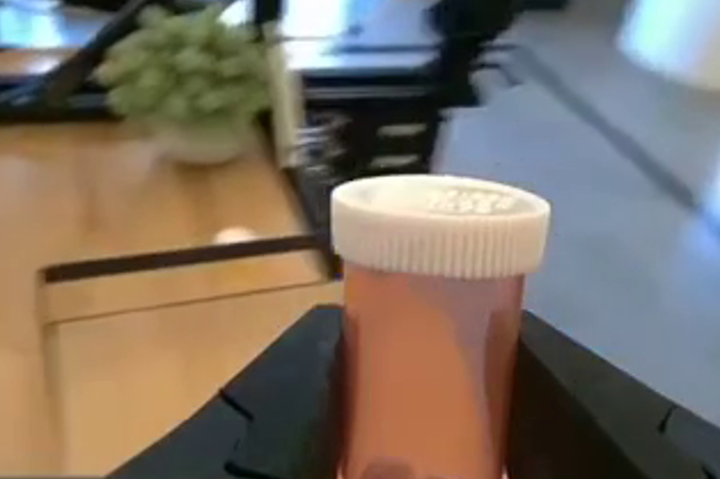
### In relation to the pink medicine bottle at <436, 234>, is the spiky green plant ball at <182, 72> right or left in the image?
left

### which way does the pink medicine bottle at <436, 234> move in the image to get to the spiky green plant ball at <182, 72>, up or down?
up

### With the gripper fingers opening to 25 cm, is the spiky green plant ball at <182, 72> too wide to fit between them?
no

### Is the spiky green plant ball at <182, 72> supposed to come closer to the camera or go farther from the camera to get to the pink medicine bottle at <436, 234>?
closer

